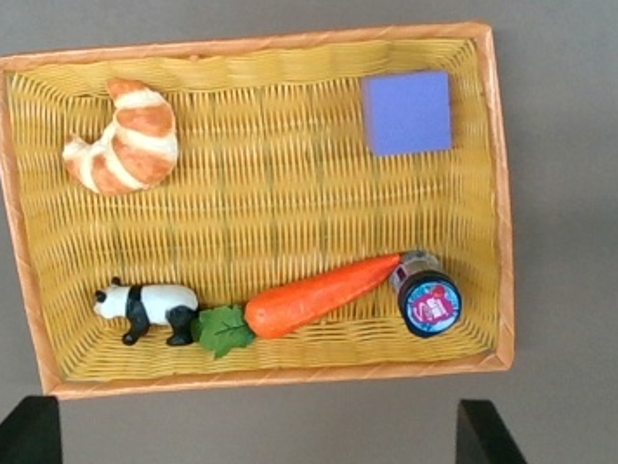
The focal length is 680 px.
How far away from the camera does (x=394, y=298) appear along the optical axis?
1.991 ft

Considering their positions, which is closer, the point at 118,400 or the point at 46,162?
the point at 46,162

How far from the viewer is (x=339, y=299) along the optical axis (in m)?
0.589

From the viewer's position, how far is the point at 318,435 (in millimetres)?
650

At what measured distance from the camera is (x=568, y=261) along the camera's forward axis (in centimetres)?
61.7

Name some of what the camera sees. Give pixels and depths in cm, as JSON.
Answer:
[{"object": "yellow-orange tray", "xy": [262, 54], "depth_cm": 52.4}]

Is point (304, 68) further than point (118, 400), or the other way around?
point (118, 400)

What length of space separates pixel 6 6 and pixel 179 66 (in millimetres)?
170

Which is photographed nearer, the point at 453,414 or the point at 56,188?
the point at 56,188

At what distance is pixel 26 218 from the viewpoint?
1.798 ft

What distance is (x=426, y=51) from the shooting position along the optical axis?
53.2 cm

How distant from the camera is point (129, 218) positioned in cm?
59.8

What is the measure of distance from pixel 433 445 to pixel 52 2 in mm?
531

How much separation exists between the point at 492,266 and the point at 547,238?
88 mm

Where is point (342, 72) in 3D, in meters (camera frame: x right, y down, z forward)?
(0.028, -0.135, 0.560)

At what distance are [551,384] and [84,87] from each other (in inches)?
19.72

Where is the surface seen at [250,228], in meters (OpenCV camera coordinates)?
(-0.052, -0.004, 0.601)

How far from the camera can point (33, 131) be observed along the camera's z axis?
55.2 cm
